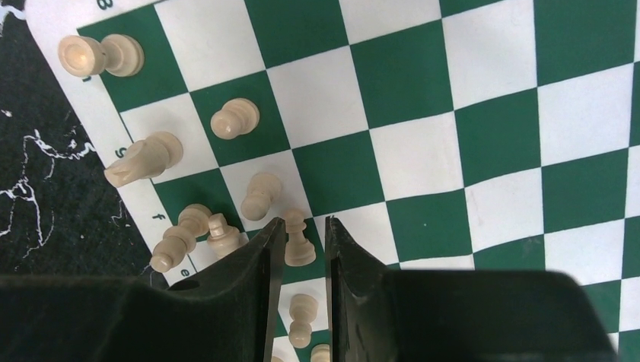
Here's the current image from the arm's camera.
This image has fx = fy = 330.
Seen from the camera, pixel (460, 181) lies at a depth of 15.3cm.
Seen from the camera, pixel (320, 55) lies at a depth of 13.9cm.
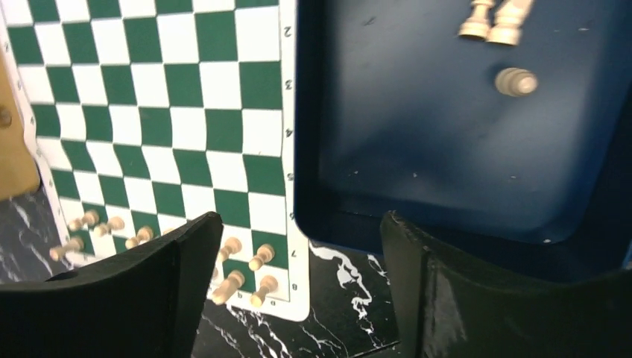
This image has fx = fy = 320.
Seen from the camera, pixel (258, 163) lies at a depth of 27.6cm.
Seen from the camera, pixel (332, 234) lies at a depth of 22.4cm.
